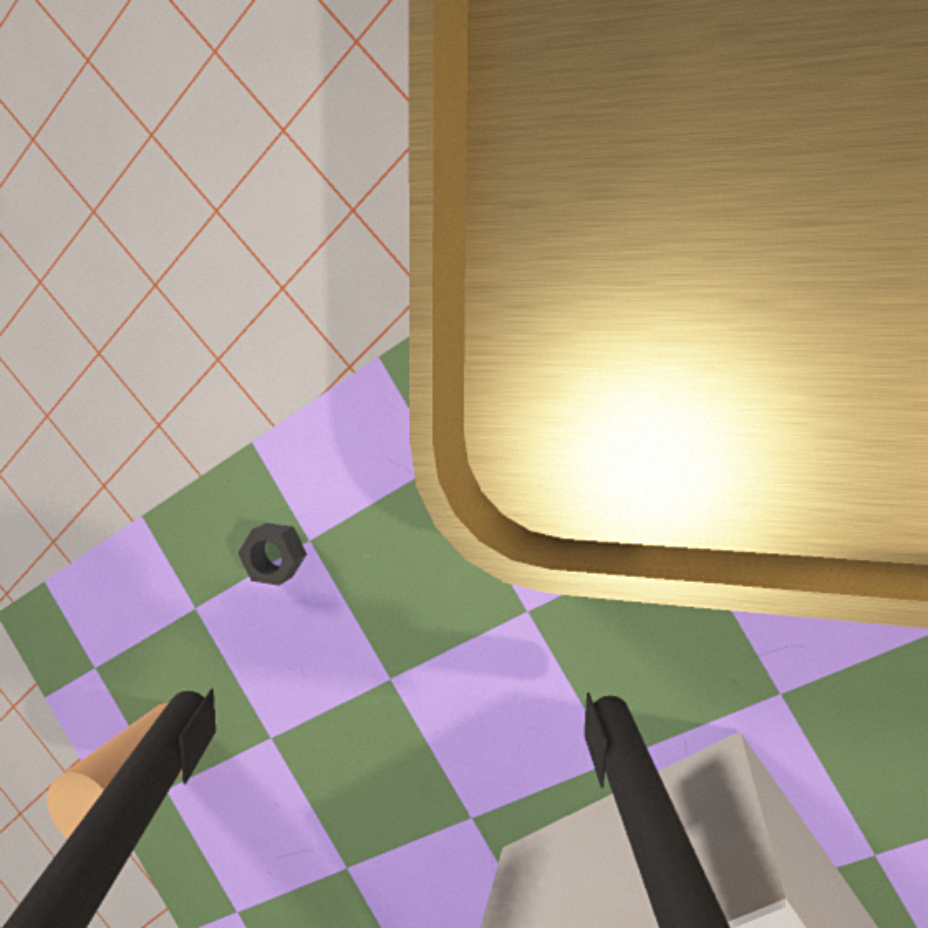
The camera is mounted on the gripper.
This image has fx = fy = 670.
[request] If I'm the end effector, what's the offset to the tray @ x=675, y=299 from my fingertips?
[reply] 7 centimeters right, 10 centimeters up and 2 centimeters forward
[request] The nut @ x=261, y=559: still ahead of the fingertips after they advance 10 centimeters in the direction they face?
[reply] no
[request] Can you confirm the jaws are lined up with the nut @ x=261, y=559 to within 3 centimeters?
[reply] no
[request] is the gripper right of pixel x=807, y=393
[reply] no
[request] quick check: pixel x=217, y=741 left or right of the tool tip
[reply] left
